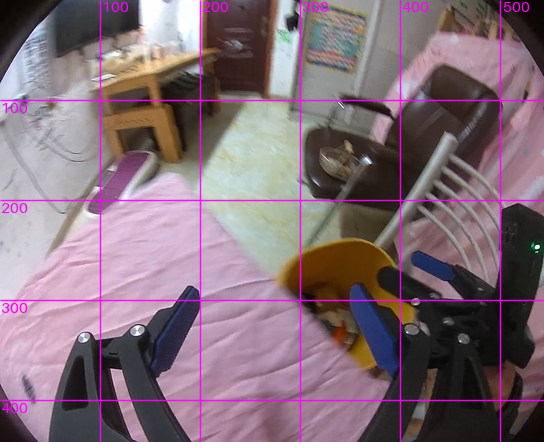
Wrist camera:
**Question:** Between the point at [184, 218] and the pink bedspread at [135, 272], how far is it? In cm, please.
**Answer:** 7.8 cm

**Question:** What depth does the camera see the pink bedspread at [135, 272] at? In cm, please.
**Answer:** 16.8 cm

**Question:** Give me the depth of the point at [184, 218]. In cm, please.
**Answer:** 21.0 cm

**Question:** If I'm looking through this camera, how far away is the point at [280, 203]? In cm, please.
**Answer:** 125.7 cm

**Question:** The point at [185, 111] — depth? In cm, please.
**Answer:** 123.0 cm

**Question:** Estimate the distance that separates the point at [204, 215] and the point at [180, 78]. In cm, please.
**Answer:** 203.9 cm

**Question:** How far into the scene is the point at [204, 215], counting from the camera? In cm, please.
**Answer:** 21.6 cm

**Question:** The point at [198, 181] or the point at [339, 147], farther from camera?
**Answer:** The point at [198, 181]

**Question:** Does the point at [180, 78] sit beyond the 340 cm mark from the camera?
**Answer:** No

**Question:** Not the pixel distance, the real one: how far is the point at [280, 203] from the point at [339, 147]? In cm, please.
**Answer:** 50.7 cm

